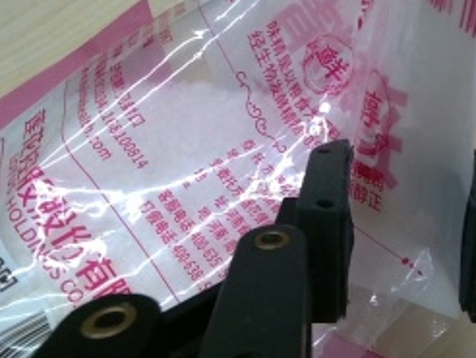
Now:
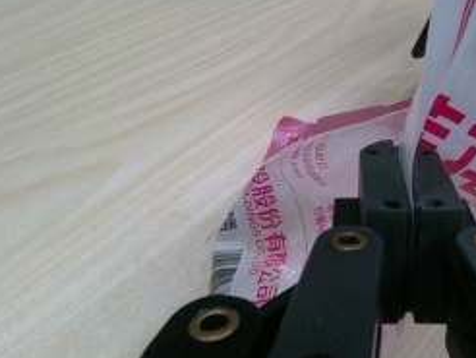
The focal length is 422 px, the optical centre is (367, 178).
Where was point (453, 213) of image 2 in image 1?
on the gripper
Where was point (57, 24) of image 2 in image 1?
out of view
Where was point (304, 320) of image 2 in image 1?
on the gripper
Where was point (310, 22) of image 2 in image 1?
out of view
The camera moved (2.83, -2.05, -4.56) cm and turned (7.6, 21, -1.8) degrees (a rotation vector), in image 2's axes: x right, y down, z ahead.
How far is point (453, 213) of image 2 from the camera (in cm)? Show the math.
Match in image 1: it moves with the camera, so can't triangulate
Depth by eye ≈ 8.1 cm
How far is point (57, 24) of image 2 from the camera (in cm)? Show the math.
Match in image 1: out of view, so can't triangulate
Depth by eye ≈ 23.7 cm
